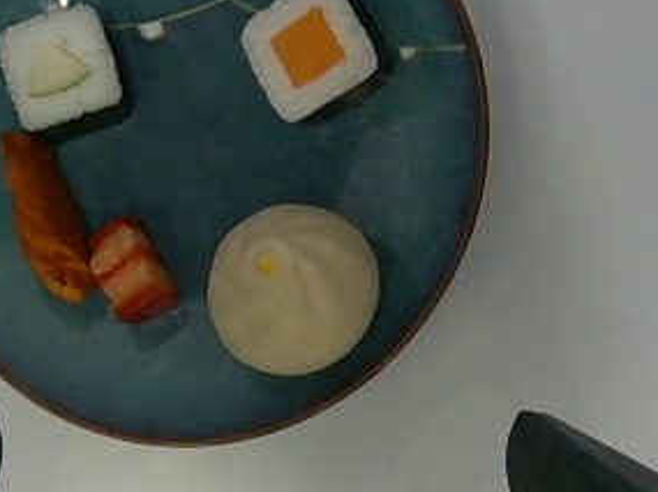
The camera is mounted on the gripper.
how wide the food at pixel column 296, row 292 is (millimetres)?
57 mm or so.

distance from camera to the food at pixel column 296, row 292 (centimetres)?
It's about 28.7 cm away.

